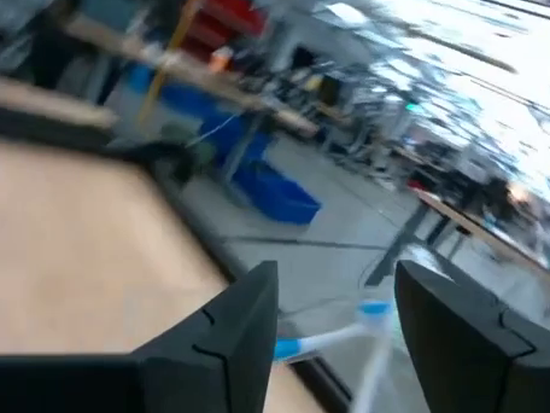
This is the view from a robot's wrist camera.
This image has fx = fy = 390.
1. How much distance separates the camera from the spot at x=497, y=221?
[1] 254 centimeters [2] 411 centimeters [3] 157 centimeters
[1] 254 centimeters
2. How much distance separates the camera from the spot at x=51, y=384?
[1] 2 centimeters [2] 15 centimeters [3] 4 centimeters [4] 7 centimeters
[3] 4 centimeters
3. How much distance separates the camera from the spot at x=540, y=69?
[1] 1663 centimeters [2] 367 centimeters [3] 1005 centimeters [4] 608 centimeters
[2] 367 centimeters
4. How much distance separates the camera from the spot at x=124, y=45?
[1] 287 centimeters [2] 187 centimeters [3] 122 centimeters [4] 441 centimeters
[2] 187 centimeters
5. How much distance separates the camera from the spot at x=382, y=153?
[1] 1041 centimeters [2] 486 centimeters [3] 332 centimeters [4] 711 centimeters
[2] 486 centimeters
